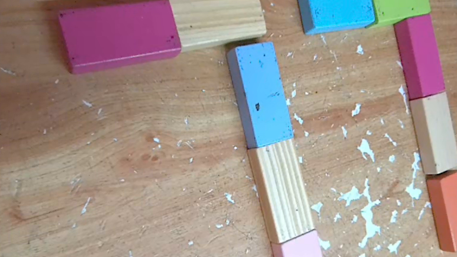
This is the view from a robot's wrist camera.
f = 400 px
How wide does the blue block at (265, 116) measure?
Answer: 3.1 cm
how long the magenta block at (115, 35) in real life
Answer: 5.9 cm
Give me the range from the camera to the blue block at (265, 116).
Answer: 25.4 cm
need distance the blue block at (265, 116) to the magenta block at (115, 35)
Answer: 9.8 cm
